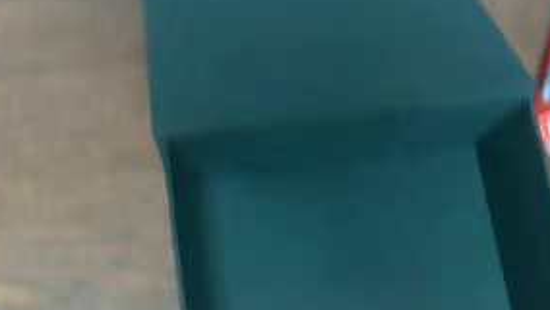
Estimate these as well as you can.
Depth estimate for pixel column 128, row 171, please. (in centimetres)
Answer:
Around 38.6 cm.
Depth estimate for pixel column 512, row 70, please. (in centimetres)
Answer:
Around 34.1 cm.
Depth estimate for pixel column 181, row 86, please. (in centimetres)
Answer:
Around 32.9 cm.
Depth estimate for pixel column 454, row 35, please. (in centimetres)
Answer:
Around 35.9 cm.
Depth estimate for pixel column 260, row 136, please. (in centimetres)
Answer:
Around 33.3 cm.
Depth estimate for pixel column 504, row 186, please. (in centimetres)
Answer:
Around 37.4 cm.
